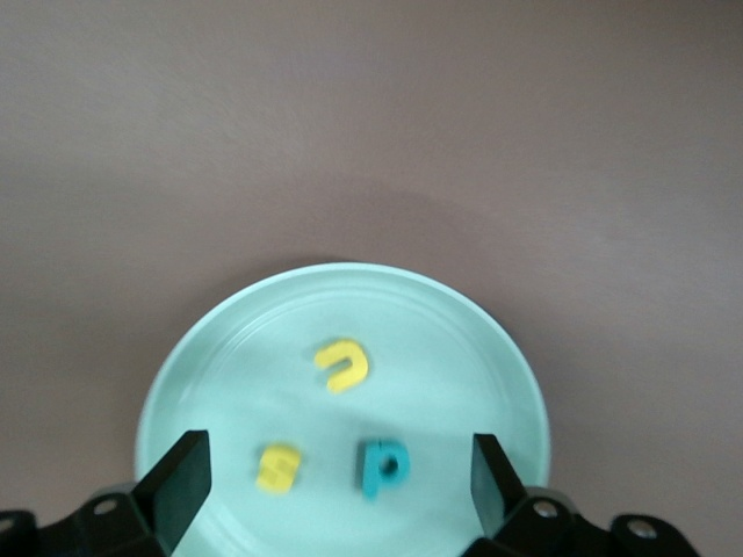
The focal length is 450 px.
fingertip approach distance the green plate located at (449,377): 73 mm.
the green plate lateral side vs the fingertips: Right.
